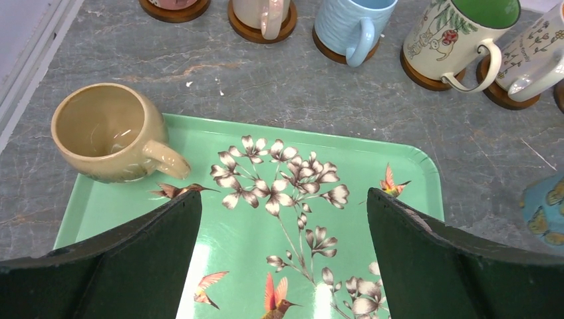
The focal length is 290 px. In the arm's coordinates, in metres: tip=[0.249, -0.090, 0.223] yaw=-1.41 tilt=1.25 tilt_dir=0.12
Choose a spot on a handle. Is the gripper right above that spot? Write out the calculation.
Handle: pixel (173, 166)
Going straight down, the gripper lands at: (259, 238)
Gap right in the picture ≈ -0.093 m
Gap up in the picture ≈ 0.064 m
Picture right, in the arm's axes = (cos(yaw), sin(yaw)) = (cos(-1.41), sin(-1.41)) = (0.160, -0.987)
Picture up, in the arm's axes = (-sin(yaw), cos(yaw)) = (0.987, 0.160)
Move = gap right * picture right + gap up * picture up = -0.093 * (0.160, -0.987) + 0.064 * (0.987, 0.160) = (0.048, 0.102) m
New position = tip + move = (0.249, -0.090) + (0.048, 0.102) = (0.297, 0.012) m
Distance to move = sqrt(0.048^2 + 0.102^2) = 0.113 m
Lined up (within 0.02 m)? 0.113 >= 0.02, so no
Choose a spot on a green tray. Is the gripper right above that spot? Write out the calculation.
Green tray: pixel (243, 247)
Going straight down, the gripper lands at: (259, 238)
Gap right in the picture ≈ -0.018 m
Gap up in the picture ≈ -0.010 m
Picture right, in the arm's axes = (cos(yaw), sin(yaw)) = (cos(-1.41), sin(-1.41)) = (0.160, -0.987)
Picture up, in the arm's axes = (-sin(yaw), cos(yaw)) = (0.987, 0.160)
Move = gap right * picture right + gap up * picture up = -0.018 * (0.160, -0.987) + (-0.010) * (0.987, 0.160) = (-0.013, 0.016) m
New position = tip + move = (0.249, -0.090) + (-0.013, 0.016) = (0.236, -0.074) m
Distance to move = sqrt((-0.013)^2 + 0.016^2) = 0.021 m
Lined up (within 0.02 m)? 0.021 >= 0.02, so no
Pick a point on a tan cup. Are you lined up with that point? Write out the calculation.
Tan cup: pixel (108, 127)
Going straight down, the gripper lands at: (259, 238)
Gap right in the picture ≈ -0.180 m
Gap up in the picture ≈ 0.119 m
Picture right, in the arm's axes = (cos(yaw), sin(yaw)) = (cos(-1.41), sin(-1.41)) = (0.160, -0.987)
Picture up, in the arm's axes = (-sin(yaw), cos(yaw)) = (0.987, 0.160)
Move = gap right * picture right + gap up * picture up = -0.180 * (0.160, -0.987) + 0.119 * (0.987, 0.160) = (0.089, 0.197) m
New position = tip + move = (0.249, -0.090) + (0.089, 0.197) = (0.338, 0.107) m
Distance to move = sqrt(0.089^2 + 0.197^2) = 0.216 m
Lined up (within 0.02 m)? 0.216 >= 0.02, so no
